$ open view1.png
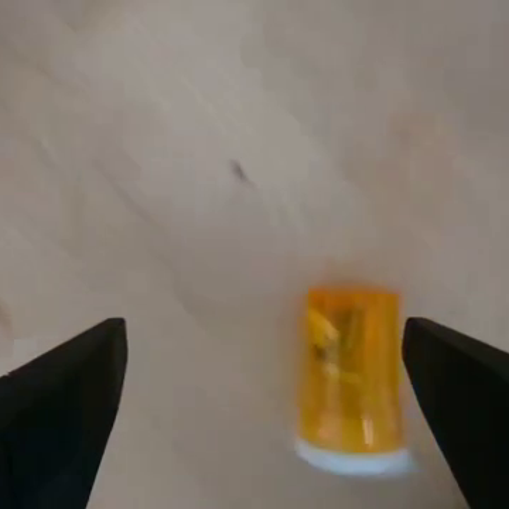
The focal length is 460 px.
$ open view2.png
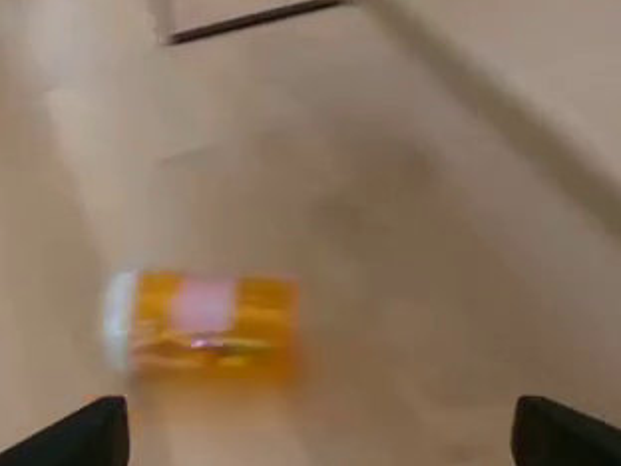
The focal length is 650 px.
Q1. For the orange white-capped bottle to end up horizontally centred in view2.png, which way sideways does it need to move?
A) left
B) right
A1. B)

